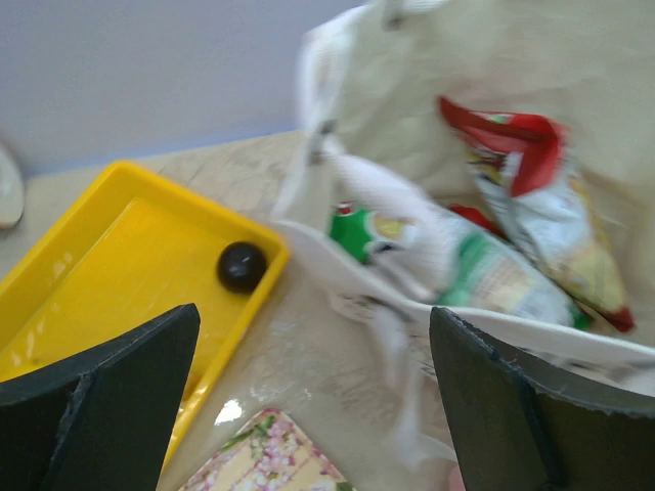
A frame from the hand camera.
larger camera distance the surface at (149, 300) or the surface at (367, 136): surface at (149, 300)
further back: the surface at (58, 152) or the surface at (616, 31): surface at (58, 152)
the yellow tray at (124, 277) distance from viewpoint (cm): 47.9
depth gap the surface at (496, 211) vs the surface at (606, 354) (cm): 25.0
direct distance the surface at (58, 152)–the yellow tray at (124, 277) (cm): 20.3
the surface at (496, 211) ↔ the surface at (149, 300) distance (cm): 40.7
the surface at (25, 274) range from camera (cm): 41.7
